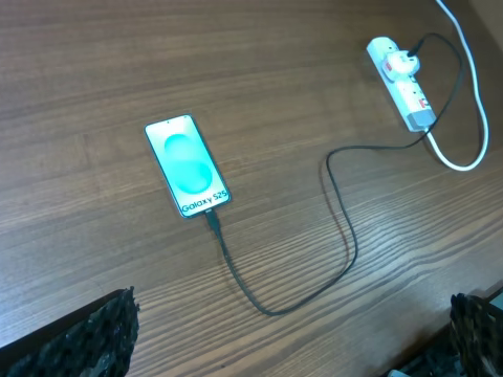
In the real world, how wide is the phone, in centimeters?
About 6.8cm.
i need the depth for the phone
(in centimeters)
About 46.5cm.
